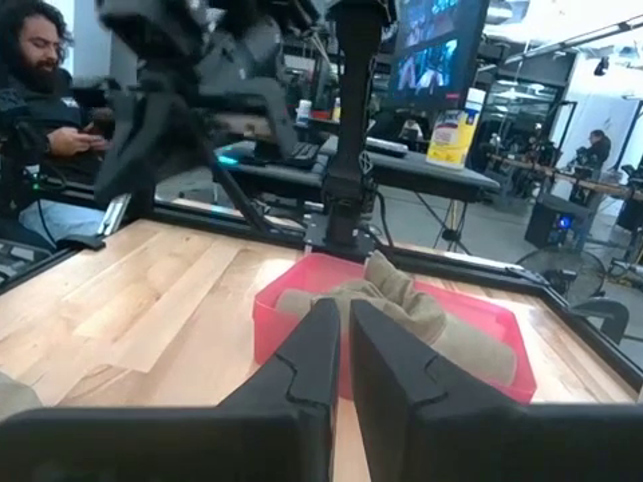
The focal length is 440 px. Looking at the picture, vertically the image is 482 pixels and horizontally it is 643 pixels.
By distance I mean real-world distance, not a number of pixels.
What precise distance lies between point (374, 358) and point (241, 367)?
36.0 centimetres

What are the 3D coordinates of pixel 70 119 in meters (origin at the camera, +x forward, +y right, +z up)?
(0.817, -0.487, 0.235)

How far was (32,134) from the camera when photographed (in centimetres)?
75.9

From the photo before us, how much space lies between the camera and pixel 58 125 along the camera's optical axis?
0.806 m

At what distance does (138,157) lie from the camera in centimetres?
26.9

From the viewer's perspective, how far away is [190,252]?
66.5 cm

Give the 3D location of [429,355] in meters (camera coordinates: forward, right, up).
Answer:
(0.074, 0.018, -0.019)

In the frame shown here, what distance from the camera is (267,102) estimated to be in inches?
10.68

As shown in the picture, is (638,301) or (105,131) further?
(638,301)

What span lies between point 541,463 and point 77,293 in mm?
536

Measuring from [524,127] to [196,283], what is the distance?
519.1 cm

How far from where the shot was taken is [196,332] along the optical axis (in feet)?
1.494

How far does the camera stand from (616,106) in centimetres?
451.8

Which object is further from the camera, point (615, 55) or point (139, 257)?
point (615, 55)

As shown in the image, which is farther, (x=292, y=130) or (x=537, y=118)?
(x=537, y=118)

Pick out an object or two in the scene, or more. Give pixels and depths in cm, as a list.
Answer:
- seated person (43, 72): 154.2 cm

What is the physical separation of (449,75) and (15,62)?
1.480 metres

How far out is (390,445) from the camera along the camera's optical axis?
7.3 cm
